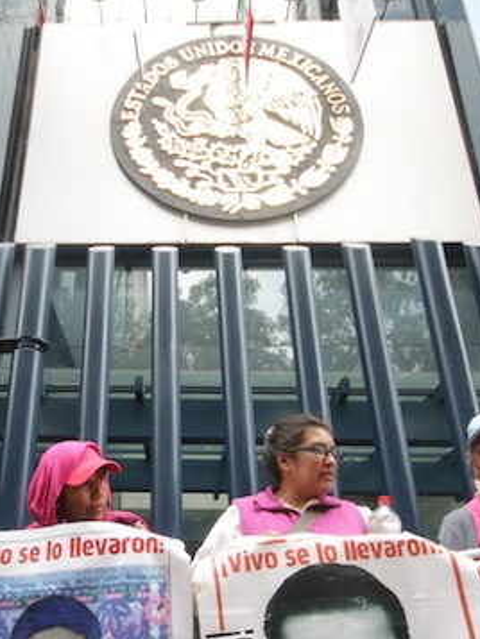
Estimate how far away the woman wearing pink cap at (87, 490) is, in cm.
207.2
